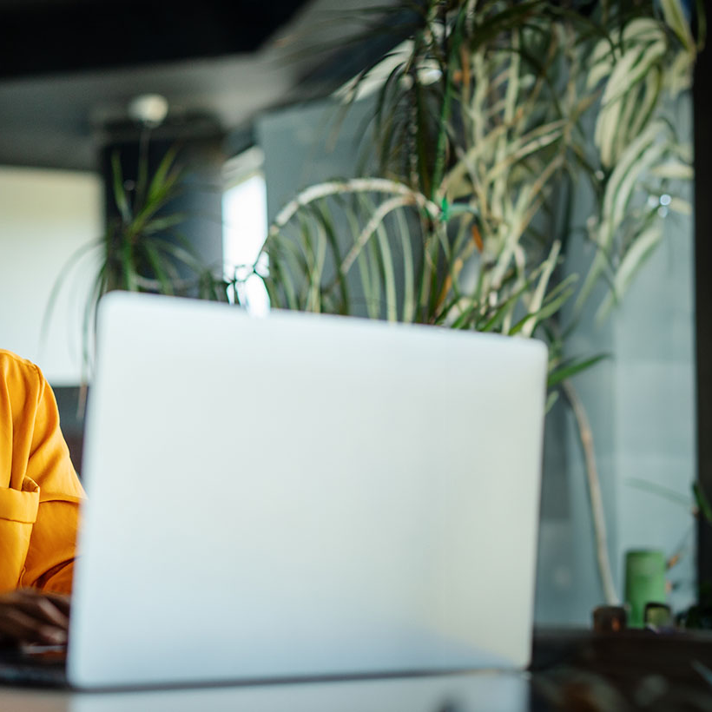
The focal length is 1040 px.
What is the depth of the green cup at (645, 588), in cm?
241.8
